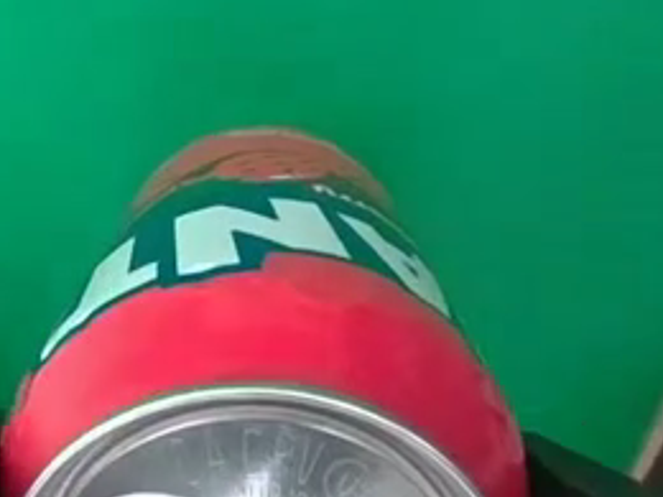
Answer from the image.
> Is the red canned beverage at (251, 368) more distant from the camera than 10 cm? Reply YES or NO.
NO.
